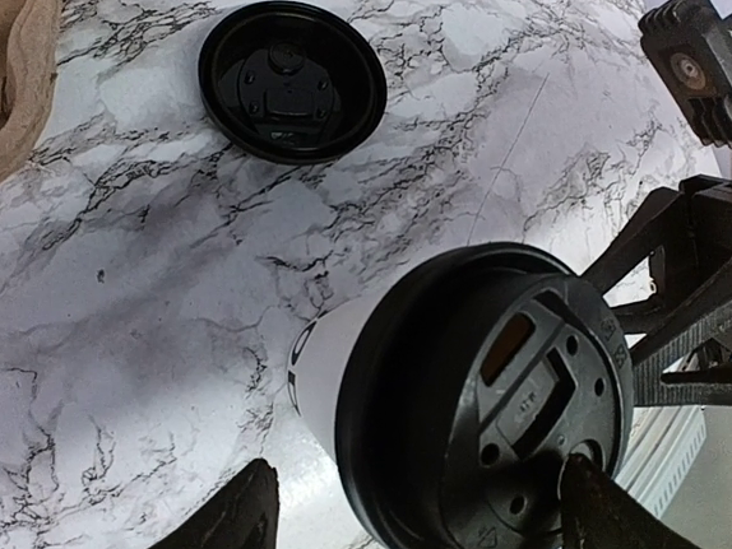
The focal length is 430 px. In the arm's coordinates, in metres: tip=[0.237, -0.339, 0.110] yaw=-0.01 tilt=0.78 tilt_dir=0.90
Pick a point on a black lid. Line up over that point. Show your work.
Black lid: at (293, 83)
Spot straight below the gripper: (417, 481)
Offset right in the picture ≈ -0.010 m
Offset up in the picture ≈ 0.155 m
Picture right, in the arm's axes = (cos(yaw), sin(yaw)) = (cos(-0.01), sin(-0.01)) = (1.000, -0.010)
Picture up, in the arm's axes = (-sin(yaw), cos(yaw)) = (0.010, 1.000)
Move = offset right × picture right + offset up × picture up = -0.010 × (1.000, -0.010) + 0.155 × (0.010, 1.000) = (-0.008, 0.155) m
Goal = tip + move = (0.237, -0.339) + (-0.008, 0.155) = (0.229, -0.184) m
Length of the move = √((-0.008)² + 0.155²) = 0.155 m
Lined up to begin with (within 0.02 m)? 0.155 ≥ 0.02, so no
